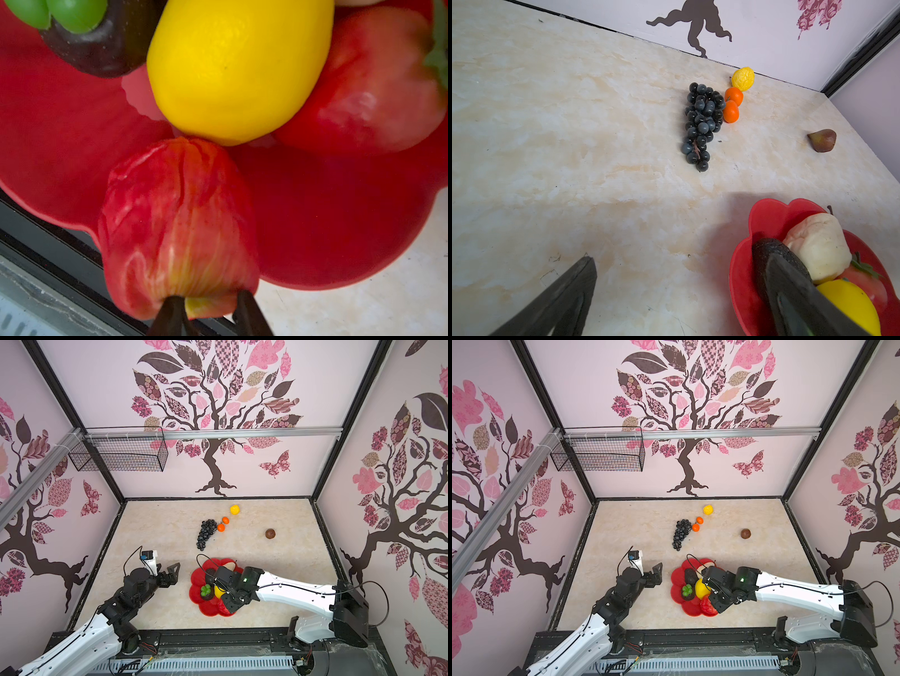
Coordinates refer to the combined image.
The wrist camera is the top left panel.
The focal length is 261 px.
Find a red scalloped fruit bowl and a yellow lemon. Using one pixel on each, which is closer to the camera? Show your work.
Red scalloped fruit bowl: at (27, 129), depth: about 13.4 cm
Yellow lemon: at (240, 40), depth: about 8.5 cm
Compare the depths: 8.5 < 13.4
Answer: yellow lemon
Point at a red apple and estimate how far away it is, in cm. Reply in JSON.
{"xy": [177, 225], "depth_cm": 8.0}
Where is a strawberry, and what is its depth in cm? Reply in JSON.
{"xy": [370, 84], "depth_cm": 9.5}
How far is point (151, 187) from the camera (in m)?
0.086
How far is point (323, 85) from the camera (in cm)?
10.8
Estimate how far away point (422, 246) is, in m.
0.172
